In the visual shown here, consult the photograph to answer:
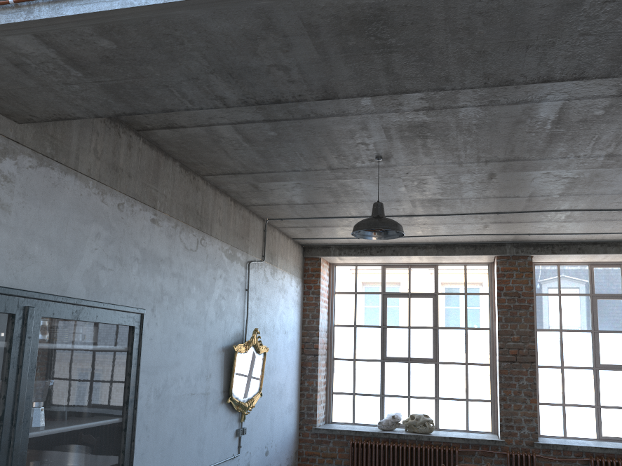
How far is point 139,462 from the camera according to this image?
535 cm

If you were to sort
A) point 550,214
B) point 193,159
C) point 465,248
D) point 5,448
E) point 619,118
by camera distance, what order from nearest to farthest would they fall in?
point 5,448 → point 619,118 → point 193,159 → point 550,214 → point 465,248

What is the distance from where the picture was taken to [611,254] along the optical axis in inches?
380

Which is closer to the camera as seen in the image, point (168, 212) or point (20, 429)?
point (20, 429)

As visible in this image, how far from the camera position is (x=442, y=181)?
22.0ft

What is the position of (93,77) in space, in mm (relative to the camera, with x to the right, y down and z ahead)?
(-1150, -823, 3278)

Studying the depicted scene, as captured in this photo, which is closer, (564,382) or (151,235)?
(151,235)

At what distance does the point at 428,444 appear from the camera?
984 cm

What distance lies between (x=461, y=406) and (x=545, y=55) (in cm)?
865

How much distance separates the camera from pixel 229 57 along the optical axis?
3017mm

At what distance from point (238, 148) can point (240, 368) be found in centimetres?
301

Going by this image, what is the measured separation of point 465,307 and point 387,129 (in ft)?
20.8

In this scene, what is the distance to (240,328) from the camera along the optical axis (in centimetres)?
780

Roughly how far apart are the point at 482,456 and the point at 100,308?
25.0 ft

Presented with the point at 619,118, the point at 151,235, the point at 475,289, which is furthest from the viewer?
the point at 475,289

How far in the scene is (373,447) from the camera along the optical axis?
386 inches

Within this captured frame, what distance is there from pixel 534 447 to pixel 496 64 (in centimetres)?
793

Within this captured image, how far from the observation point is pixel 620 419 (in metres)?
9.96

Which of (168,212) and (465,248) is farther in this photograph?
(465,248)

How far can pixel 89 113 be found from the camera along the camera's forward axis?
379 centimetres

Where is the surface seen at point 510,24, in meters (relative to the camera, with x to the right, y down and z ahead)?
(0.84, -0.88, 2.67)

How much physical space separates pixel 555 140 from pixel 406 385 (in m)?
6.48

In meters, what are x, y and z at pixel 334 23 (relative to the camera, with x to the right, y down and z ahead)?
(0.10, -0.90, 2.69)
